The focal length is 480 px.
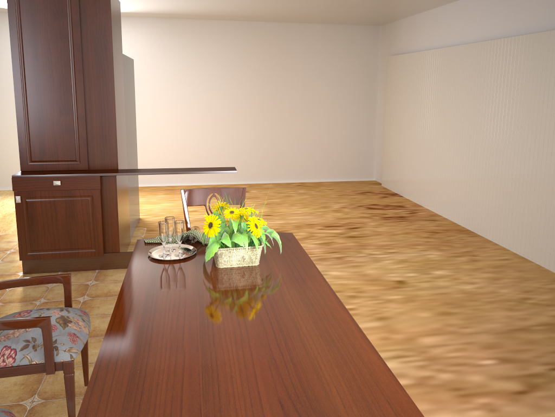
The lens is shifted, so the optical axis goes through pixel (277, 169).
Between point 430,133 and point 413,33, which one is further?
point 413,33

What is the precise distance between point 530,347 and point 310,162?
511cm

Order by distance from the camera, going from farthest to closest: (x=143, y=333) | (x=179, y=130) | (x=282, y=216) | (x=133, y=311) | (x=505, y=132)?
(x=179, y=130), (x=282, y=216), (x=505, y=132), (x=133, y=311), (x=143, y=333)

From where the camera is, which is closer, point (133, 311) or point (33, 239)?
point (133, 311)

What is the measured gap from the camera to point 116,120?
3.85 m

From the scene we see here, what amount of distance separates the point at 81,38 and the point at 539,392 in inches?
147

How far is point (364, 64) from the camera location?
7.56 meters

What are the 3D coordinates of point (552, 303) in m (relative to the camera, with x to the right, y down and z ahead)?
(1.92, 0.93, 3.35)

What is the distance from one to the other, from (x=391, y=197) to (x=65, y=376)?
5.45 metres

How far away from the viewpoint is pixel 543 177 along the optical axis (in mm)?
4018

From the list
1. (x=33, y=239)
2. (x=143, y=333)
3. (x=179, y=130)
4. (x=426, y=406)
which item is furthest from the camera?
(x=179, y=130)

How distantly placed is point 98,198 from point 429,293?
2.60 meters

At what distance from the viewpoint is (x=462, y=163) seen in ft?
17.1

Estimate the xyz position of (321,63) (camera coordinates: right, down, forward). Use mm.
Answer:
(677, -1654, 7429)

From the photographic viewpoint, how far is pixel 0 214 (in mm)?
5536

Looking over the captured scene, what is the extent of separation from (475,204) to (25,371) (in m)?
4.46

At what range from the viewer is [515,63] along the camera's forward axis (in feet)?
14.2

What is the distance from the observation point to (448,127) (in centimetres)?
548

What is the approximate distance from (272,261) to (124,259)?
2309mm

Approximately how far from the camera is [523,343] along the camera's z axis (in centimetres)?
281

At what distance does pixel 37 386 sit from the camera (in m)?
2.35

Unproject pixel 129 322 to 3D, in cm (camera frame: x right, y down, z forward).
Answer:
(-44, 46, 144)
